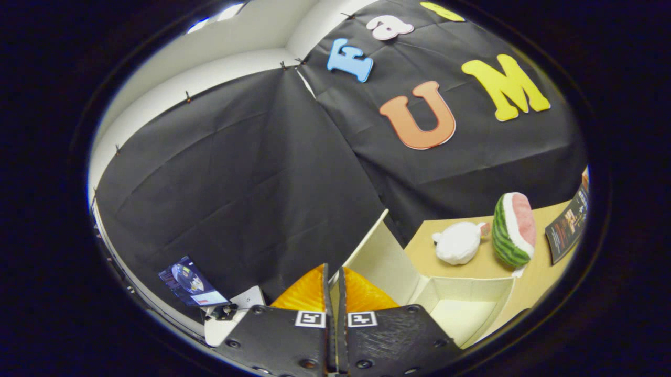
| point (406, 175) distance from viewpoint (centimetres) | 79 |
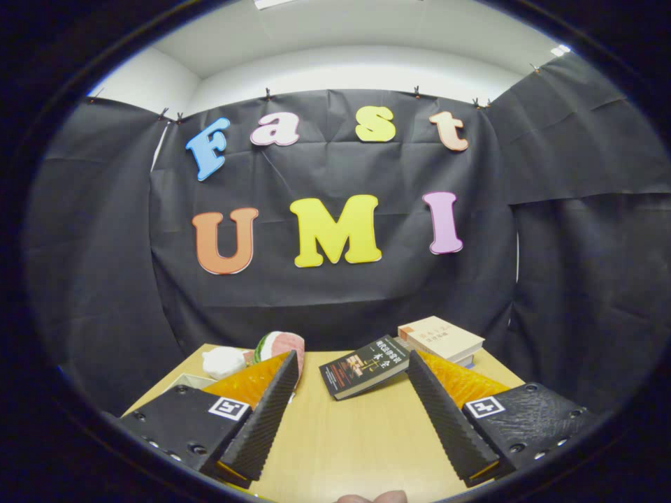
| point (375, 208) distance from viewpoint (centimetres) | 90 |
